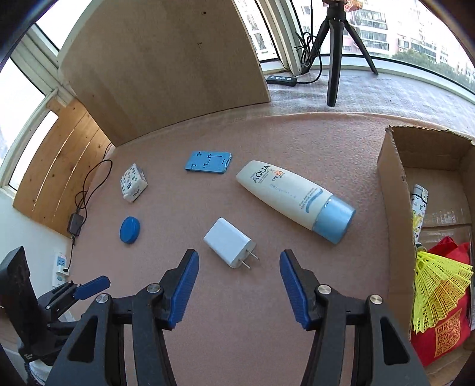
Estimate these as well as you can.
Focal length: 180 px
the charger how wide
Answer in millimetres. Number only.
35
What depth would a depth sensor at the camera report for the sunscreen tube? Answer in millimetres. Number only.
172
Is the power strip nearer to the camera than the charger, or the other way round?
charger
